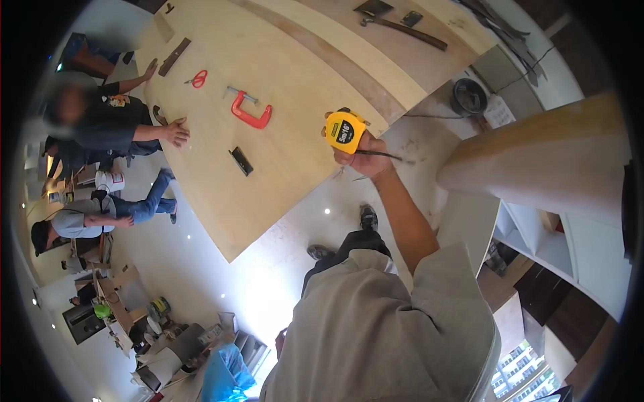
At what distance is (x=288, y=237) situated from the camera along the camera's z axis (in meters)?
1.554

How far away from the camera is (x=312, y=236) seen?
1512 mm

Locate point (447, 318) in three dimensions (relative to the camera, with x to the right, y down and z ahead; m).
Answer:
(0.144, 0.126, 0.185)

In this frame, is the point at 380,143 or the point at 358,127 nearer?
the point at 358,127

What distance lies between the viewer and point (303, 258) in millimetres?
1506

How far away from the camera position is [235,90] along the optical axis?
61.8 cm

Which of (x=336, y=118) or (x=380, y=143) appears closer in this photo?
(x=336, y=118)

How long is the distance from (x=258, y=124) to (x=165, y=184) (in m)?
1.451

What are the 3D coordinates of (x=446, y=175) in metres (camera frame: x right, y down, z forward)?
(0.772, -0.233, 1.129)

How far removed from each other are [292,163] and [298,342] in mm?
507

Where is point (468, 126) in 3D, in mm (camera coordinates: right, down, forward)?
(1074, -643, 1170)

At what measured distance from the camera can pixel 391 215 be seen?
425 mm

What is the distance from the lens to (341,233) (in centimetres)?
143.3

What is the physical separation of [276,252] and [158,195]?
1204 mm

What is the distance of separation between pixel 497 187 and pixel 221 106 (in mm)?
1239

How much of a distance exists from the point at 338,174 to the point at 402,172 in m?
0.446

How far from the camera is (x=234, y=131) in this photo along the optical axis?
650 millimetres

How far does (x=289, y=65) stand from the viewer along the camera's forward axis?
22.77 inches

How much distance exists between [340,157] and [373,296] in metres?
0.264

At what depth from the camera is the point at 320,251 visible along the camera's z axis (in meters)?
1.422
